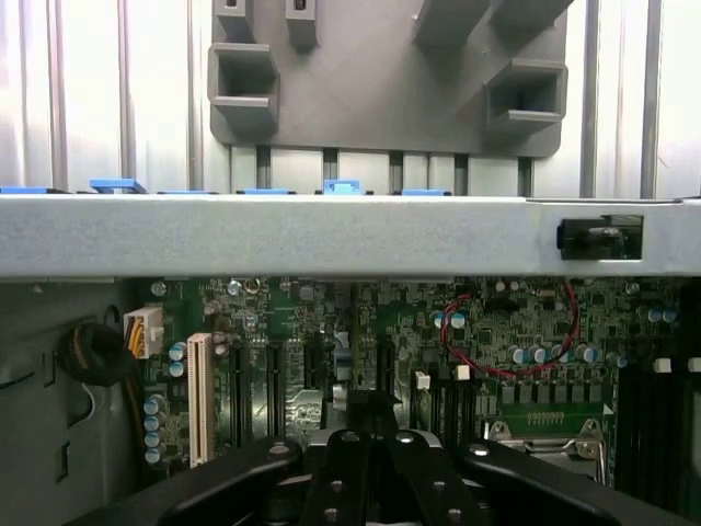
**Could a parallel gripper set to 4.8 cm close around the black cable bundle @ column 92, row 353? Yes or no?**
Yes

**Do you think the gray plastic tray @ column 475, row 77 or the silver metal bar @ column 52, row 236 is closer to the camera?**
The silver metal bar

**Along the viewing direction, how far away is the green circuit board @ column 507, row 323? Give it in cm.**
24.7 cm

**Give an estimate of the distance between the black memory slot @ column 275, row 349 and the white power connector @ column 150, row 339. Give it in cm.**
6.4 cm

